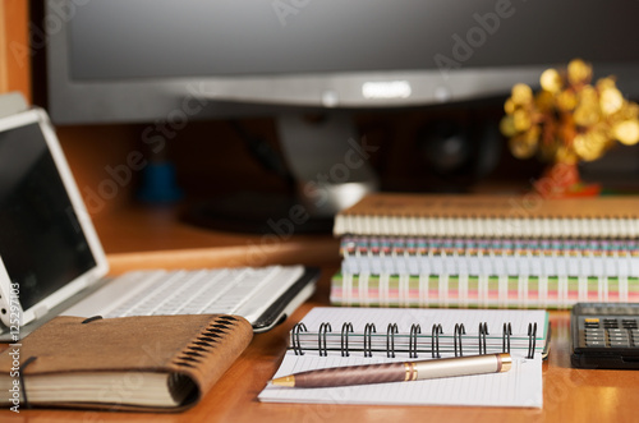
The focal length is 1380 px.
Given the spiral wire binding at [413, 340] and point [76, 12], return the one farther from the camera.
Answer:
point [76, 12]
Depth estimate for the notebook spiral coil at [410, 340], please. Report lengths in m. Round it.
Answer:
approx. 0.82 m
What's the camera's distance to the monitor stand (m)? Round it.
Answer:
approx. 1.15 m
Which has the larger distance to the camera, the white keyboard at [193, 292] or the pen?
Answer:
the white keyboard
